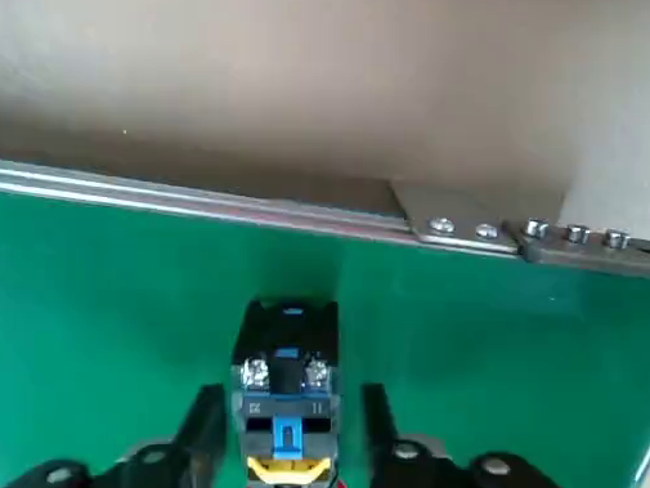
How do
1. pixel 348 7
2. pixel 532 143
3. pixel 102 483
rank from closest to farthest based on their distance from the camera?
pixel 102 483, pixel 348 7, pixel 532 143

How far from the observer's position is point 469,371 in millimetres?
175

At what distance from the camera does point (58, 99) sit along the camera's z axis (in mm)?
205

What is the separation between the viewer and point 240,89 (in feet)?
0.671

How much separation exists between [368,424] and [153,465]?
5.1 cm

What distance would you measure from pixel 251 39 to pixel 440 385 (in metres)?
0.151

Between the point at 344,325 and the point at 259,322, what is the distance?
3.1cm

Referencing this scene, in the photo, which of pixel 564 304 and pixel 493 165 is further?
pixel 493 165

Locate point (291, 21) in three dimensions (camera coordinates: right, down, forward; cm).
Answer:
(-1.3, -8.9, 19.5)

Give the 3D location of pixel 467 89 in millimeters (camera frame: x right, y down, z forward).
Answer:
(59, -64, 205)

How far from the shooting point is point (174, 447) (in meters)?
0.114

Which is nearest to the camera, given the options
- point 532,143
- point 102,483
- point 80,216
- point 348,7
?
point 102,483

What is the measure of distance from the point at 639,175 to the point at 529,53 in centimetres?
7.6

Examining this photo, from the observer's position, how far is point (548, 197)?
223 mm

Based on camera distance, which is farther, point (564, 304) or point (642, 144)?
point (642, 144)

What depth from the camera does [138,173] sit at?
0.217 metres

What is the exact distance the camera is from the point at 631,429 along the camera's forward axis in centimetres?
18.6

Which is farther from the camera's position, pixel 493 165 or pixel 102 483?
pixel 493 165

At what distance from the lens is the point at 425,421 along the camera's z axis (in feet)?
0.601

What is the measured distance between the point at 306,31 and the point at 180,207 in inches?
3.65

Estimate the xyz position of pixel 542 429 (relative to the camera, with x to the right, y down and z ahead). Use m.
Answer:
(0.080, 0.069, 0.185)

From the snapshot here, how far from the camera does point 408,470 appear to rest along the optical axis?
101 millimetres

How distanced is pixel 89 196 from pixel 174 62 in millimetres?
77
